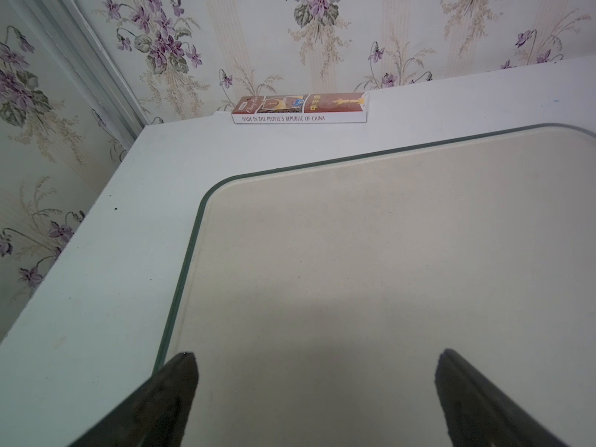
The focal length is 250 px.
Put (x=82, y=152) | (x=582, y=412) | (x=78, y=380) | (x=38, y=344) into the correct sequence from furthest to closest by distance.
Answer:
1. (x=82, y=152)
2. (x=38, y=344)
3. (x=78, y=380)
4. (x=582, y=412)

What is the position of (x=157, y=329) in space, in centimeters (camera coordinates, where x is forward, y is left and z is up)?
(20.3, 10.7, -7.6)

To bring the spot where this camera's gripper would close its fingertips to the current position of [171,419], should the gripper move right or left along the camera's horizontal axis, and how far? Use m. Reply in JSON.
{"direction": "left", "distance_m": 0.048}

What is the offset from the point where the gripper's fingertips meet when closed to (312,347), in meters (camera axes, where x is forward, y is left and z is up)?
(0.073, -0.002, -0.028)

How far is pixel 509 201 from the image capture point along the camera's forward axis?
0.202 meters

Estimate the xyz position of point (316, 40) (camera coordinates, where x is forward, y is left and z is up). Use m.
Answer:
(0.357, -0.028, 0.248)

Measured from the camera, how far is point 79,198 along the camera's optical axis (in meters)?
0.368

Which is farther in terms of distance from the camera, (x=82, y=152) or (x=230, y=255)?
(x=82, y=152)

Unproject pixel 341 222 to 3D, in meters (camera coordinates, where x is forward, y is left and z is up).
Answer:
(0.226, -0.041, 0.001)

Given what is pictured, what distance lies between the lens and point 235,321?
0.192 metres

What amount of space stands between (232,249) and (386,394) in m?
0.161

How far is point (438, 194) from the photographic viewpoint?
22.3 centimetres

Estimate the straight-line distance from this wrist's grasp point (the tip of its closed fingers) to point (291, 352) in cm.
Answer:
8.1

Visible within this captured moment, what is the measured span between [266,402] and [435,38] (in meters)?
0.458

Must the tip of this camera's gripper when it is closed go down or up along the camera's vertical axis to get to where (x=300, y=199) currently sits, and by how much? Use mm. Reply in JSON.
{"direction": "up", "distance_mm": 72}

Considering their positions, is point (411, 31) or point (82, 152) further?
point (82, 152)

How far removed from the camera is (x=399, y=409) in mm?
138

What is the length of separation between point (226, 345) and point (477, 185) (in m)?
0.249

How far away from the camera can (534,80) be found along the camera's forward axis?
32.6 centimetres

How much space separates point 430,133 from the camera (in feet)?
0.937

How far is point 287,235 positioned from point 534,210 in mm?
210

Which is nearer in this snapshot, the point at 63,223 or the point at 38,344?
the point at 38,344

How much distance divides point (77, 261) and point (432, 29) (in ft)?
1.674

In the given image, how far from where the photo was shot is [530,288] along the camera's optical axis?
0.516 feet

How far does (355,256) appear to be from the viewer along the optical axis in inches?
7.94

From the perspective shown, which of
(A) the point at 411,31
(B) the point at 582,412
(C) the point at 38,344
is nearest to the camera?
(B) the point at 582,412

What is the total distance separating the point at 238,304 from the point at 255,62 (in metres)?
0.339
